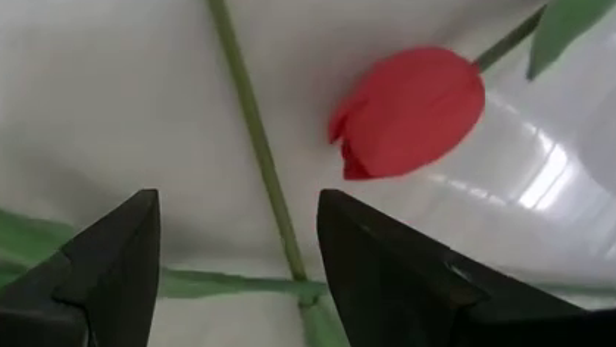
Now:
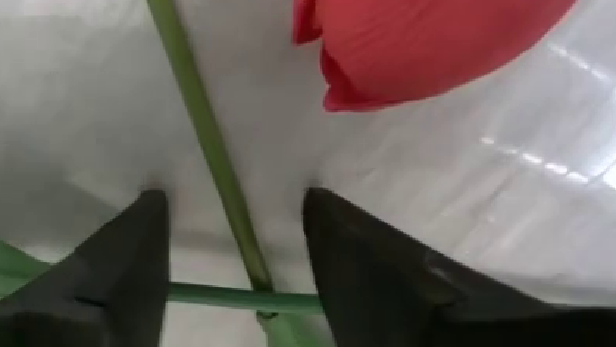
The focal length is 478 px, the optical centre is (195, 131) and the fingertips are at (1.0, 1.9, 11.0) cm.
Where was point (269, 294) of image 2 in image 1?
[306, 283]
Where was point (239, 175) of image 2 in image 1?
[285, 205]
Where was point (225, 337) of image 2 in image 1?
[271, 318]
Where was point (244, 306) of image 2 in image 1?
[289, 293]
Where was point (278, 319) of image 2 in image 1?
[317, 305]
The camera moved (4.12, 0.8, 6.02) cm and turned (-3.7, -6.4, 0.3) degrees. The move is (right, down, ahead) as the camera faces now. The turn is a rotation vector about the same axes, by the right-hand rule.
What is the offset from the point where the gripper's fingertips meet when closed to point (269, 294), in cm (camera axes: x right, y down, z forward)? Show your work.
In image 1: (306, 283)
Lens distortion: small
With the camera's turn undone = (306, 283) rotated by (3.7, 6.4, -0.3) degrees = (362, 253)
Shift in x = 362 - 269 = 93 px
Pixels from centre = 362 - 195 = 167 px
Depth = (focal length · move right - pixels from centre · move ahead) / shift = (478 · 4.12 - 167 · 6.02) / 93 = (1969.36 - 1005.34) / 93 = 964.02 / 93 = 10.4 cm
Right of the camera = (x - centre x) · depth / focal length = (269 - 195) · 10.4 / 478 = 1.6 cm
Down from the camera = (y - centre y) · depth / focal length = (294 - 131) · 10.4 / 478 = 3.5 cm
From the fingertips = (right, down, depth) - fingertips = (1.6, 3.5, 10.4) - (1.0, 1.9, 11.0) = (0.6, 1.6, -0.6) cm
Would closing now pinch that exact spot? maybe
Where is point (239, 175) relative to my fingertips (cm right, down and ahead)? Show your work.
In image 1: (285, 205)
Lens distortion: small
With the camera's turn undone = (285, 205) rotated by (3.7, 6.4, -0.3) degrees = (341, 175)
Shift in x = 341 - 239 = 102 px
Pixels from centre = 341 - 195 = 146 px
Depth = (focal length · move right - pixels from centre · move ahead) / shift = (478 · 4.12 - 146 · 6.02) / 102 = (1969.36 - 878.92) / 102 = 1090.44 / 102 = 10.7 cm
Right of the camera = (x - centre x) · depth / focal length = (239 - 195) · 10.7 / 478 = 1.0 cm
Down from the camera = (y - centre y) · depth / focal length = (175 - 131) · 10.7 / 478 = 1.0 cm
From the fingertips = (right, down, depth) - fingertips = (1.0, 1.0, 10.7) - (1.0, 1.9, 11.0) = (0.0, -0.9, -0.3) cm
Would closing now pinch that exact spot? yes
